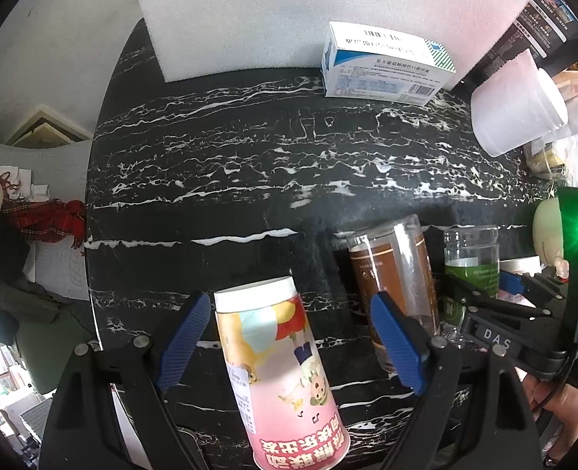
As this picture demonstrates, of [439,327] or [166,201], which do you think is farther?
[166,201]

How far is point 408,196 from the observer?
8.23 inches

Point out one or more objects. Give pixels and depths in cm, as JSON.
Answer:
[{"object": "black marble table", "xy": [257, 164], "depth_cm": 20.8}, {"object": "blue-and-white box", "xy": [387, 65], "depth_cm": 15.2}, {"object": "pink cartoon paper cup", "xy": [280, 368], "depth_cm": 13.4}]

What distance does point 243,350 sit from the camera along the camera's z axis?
136mm

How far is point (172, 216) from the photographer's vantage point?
0.206 m

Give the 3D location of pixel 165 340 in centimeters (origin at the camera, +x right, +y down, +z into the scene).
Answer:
(-4.6, 4.0, 7.3)

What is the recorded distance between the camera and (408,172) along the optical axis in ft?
0.689

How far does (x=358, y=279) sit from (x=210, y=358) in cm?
16.0

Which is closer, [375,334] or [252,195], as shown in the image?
[375,334]

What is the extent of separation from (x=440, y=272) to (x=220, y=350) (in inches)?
9.27

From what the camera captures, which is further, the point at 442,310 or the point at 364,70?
the point at 442,310

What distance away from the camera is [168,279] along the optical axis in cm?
20.4

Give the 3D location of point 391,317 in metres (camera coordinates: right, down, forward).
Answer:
(0.045, 0.036, 0.092)

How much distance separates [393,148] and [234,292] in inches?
7.81

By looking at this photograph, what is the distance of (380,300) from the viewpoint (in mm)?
105

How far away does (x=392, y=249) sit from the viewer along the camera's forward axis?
14.7 cm

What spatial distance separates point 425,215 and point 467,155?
0.352 feet

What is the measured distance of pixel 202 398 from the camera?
0.653ft
